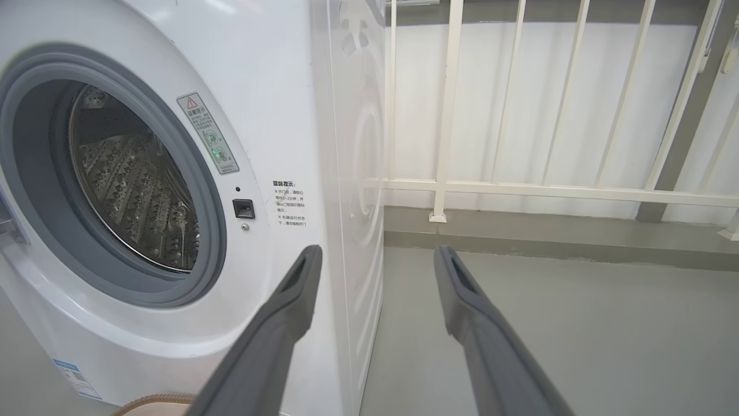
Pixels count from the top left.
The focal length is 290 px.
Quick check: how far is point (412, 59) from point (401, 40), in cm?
7.1 centimetres

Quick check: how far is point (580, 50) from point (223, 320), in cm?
121.9 centimetres

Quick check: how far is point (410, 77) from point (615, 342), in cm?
95.5 centimetres

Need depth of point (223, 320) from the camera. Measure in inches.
14.9 inches

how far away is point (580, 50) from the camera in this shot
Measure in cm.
88.6 centimetres

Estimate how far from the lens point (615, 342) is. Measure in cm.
65.0 centimetres

